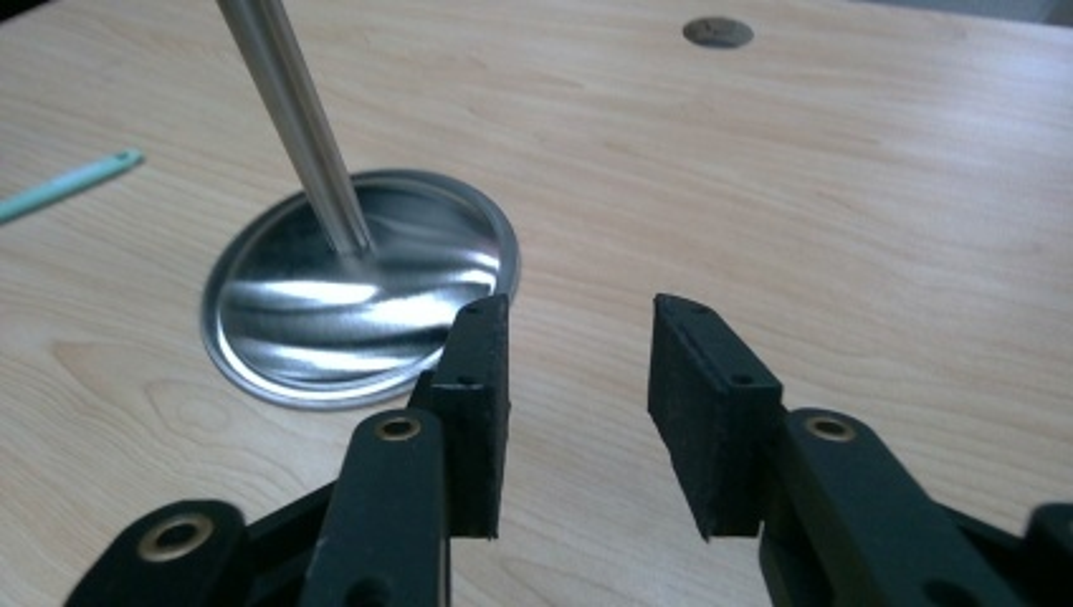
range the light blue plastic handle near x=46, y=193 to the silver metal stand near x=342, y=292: 0.202 meters.
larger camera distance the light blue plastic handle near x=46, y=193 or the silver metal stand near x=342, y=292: The light blue plastic handle.
